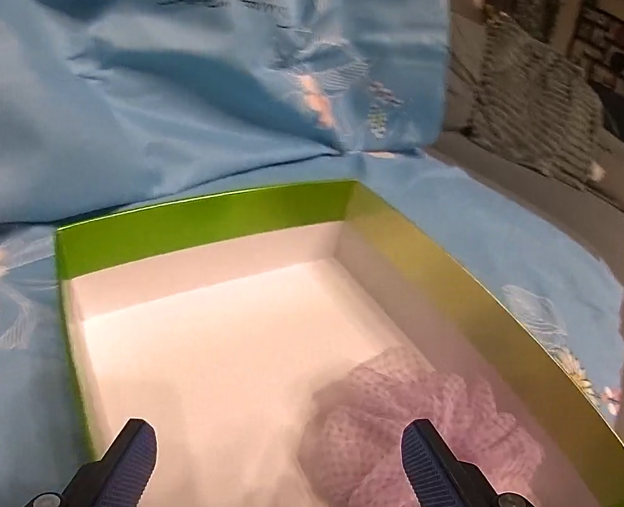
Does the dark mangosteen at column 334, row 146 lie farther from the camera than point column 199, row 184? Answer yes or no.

I can't see the dark mangosteen here.

What is the direct line distance between point column 146, row 313 and point column 502, row 359? Roughly is fine. Answer in a sentence.

The real-world distance between point column 146, row 313 and point column 502, row 359 is approximately 21 centimetres.

I need to know if point column 91, row 290 is closer than 30 centimetres to the camera. Answer yes or no.

yes

Determine whether the green box at column 220, row 217 is positioned at a distance of less than 20 centimetres from the camera. Answer yes or no.

no

